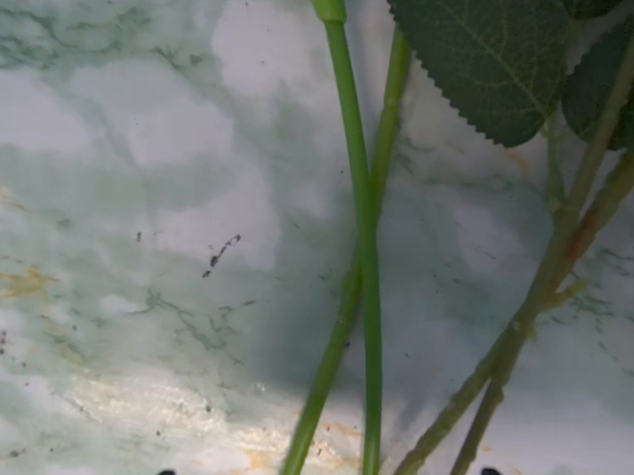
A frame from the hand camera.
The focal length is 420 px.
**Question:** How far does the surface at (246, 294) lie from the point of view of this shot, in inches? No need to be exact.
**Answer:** 5 inches

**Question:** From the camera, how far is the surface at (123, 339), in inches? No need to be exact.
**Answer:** 5 inches

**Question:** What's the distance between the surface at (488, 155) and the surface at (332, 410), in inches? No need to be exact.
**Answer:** 3 inches

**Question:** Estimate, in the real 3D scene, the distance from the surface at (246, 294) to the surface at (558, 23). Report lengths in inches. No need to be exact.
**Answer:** 4 inches

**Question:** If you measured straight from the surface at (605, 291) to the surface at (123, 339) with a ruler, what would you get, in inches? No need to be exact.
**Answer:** 6 inches

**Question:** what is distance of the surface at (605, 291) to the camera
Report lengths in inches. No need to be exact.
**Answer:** 5 inches

